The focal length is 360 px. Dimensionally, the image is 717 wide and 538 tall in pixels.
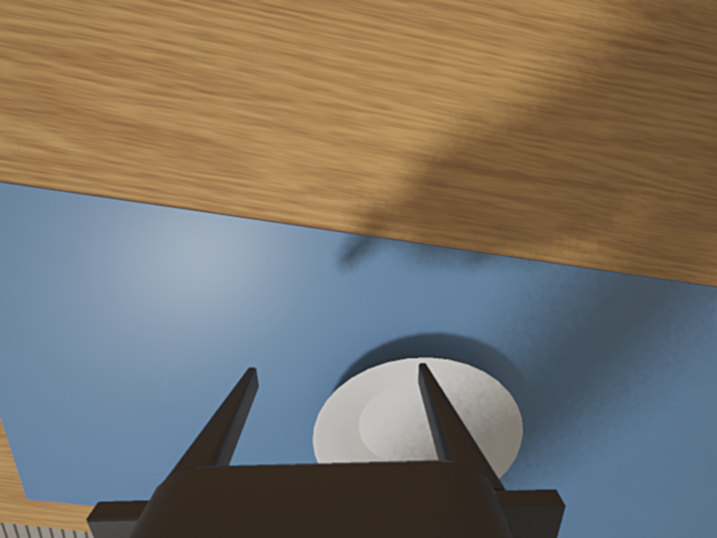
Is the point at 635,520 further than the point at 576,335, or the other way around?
the point at 635,520

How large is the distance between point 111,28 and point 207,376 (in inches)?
8.55

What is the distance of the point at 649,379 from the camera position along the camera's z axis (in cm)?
26.4

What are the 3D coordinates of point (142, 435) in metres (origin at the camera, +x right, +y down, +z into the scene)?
(-0.173, 0.134, 0.286)

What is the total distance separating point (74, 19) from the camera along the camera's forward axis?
178 mm

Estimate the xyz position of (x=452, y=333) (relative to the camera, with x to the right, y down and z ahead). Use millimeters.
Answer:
(66, 45, 248)

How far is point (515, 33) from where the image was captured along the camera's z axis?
0.180 metres

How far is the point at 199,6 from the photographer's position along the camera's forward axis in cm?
17.6

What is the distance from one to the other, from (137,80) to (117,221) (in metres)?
0.082

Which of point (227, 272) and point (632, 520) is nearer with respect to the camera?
point (227, 272)

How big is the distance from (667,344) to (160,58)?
0.366 m

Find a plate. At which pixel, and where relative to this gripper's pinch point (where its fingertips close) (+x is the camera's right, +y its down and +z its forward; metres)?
[398,418], offset (0.041, 0.065, 0.106)

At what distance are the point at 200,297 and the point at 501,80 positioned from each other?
222 millimetres

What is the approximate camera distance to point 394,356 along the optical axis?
256mm

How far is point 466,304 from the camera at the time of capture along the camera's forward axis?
0.785ft

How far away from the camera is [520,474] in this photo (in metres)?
0.304

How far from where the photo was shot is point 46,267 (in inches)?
9.00

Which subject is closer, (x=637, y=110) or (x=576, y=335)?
(x=637, y=110)
